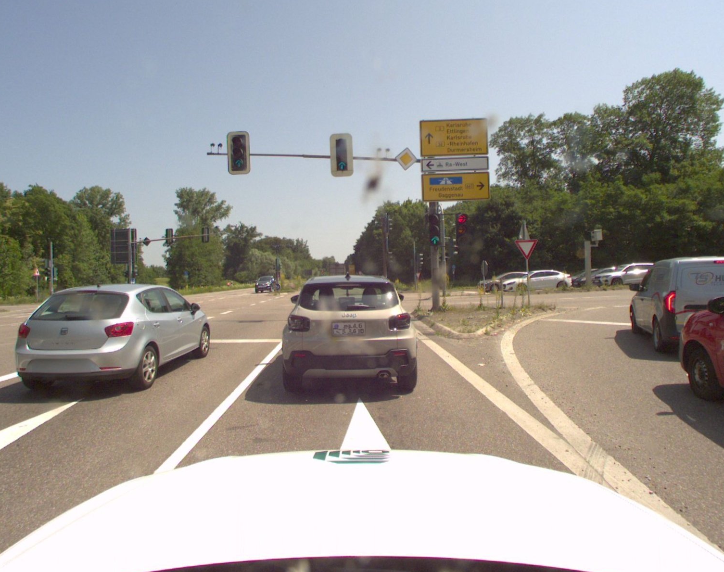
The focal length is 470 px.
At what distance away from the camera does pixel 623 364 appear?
7.95 metres

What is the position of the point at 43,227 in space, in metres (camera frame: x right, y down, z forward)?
(-53.01, -9.54, 75.29)

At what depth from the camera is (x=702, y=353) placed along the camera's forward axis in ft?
19.1

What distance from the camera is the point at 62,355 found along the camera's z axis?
18.2ft

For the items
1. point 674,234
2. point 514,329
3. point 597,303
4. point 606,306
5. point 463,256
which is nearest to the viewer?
point 514,329

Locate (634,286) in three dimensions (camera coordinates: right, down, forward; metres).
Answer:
(6.22, -0.01, 10.95)

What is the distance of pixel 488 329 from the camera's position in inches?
469

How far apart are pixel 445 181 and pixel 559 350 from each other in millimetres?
8936

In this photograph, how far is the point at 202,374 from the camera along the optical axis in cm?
735

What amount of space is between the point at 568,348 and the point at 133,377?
26.0 ft

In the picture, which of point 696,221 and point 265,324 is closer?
point 265,324

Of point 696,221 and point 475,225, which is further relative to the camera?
point 475,225

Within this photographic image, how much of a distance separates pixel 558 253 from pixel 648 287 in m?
44.9

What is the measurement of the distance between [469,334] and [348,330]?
600cm

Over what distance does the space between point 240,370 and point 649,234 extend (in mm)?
49075

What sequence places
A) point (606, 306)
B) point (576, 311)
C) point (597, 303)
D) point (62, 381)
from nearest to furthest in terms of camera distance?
1. point (62, 381)
2. point (576, 311)
3. point (606, 306)
4. point (597, 303)

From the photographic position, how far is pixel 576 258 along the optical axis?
175 ft

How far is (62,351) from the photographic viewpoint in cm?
555

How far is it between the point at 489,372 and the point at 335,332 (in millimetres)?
2929

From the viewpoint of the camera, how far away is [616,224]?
47.5 metres

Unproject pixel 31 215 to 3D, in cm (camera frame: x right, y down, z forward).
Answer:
(-5292, -1117, 7223)

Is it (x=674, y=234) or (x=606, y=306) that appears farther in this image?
(x=674, y=234)

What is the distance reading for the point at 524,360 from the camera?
8330mm
